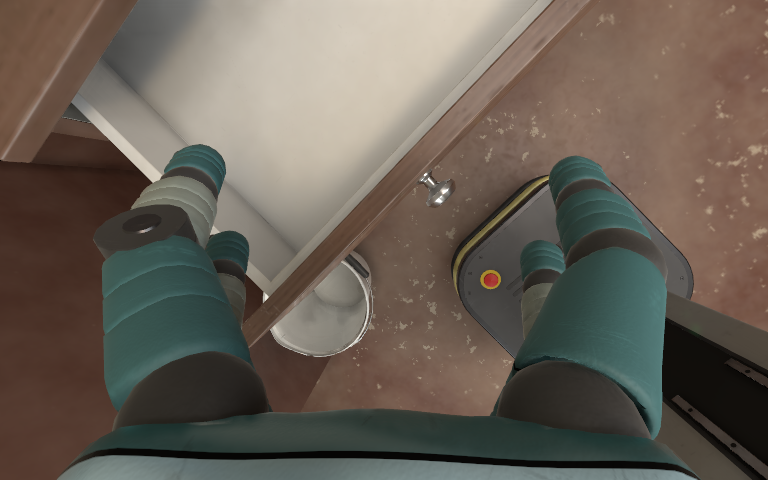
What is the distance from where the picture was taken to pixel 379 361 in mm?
1100

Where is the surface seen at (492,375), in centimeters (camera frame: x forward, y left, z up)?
(105.9, -35.8, -44.7)

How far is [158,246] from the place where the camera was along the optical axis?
0.208 ft

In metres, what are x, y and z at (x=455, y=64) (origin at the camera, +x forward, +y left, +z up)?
(0.333, -0.074, 0.182)

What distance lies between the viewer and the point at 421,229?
101.6 centimetres

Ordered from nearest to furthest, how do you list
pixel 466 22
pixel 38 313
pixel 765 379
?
1. pixel 466 22
2. pixel 765 379
3. pixel 38 313

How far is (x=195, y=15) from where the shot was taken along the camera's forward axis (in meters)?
0.358

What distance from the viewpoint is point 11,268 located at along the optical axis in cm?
56.5

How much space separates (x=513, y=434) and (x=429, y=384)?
3.812 ft

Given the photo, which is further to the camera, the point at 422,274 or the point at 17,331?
the point at 422,274

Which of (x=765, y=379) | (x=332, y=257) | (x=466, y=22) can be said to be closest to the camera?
(x=332, y=257)

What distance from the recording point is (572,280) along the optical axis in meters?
0.062

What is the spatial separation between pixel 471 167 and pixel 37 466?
3.410ft

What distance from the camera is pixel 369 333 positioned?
109.0 cm

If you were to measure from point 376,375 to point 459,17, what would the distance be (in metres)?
1.052

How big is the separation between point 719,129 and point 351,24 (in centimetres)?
109.4

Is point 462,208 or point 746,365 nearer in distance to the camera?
point 746,365

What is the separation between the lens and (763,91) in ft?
2.794

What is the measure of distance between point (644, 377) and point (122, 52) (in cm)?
53.1

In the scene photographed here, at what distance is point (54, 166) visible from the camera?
2.628ft

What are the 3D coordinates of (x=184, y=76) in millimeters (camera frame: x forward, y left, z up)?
(370, 230, 188)

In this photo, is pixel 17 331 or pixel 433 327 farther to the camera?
pixel 433 327

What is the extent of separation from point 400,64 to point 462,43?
0.066 meters
